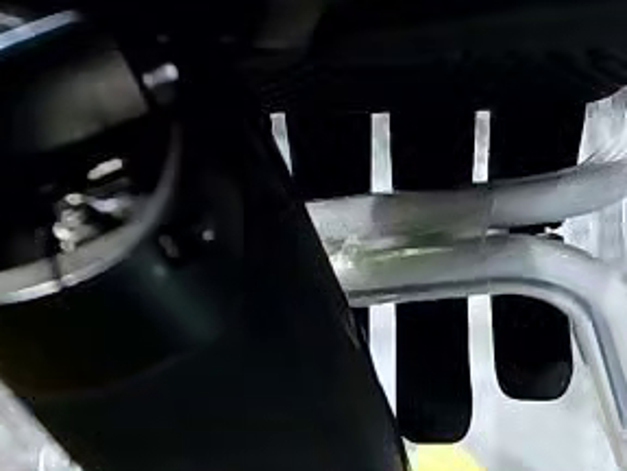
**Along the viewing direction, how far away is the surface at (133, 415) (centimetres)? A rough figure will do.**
7 cm

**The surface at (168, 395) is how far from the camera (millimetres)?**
68 mm

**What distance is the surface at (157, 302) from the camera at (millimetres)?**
63 mm

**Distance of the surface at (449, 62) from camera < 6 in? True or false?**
true

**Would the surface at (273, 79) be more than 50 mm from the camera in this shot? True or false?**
true

